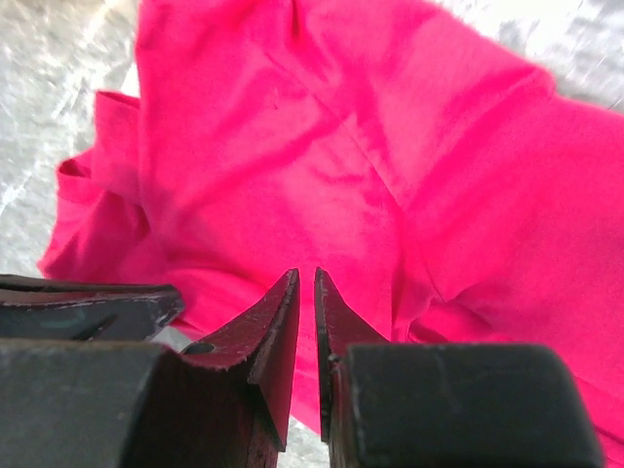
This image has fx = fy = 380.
Measure the sideways offset of the cloth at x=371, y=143 from the jaws.
(1) right: 0.030 m (2) left: 0.030 m
1
What is the projected distance from the fingertips to the cloth along the approach direction?
(1) 0.013 m (2) 0.070 m (3) 0.040 m (4) 0.022 m
2
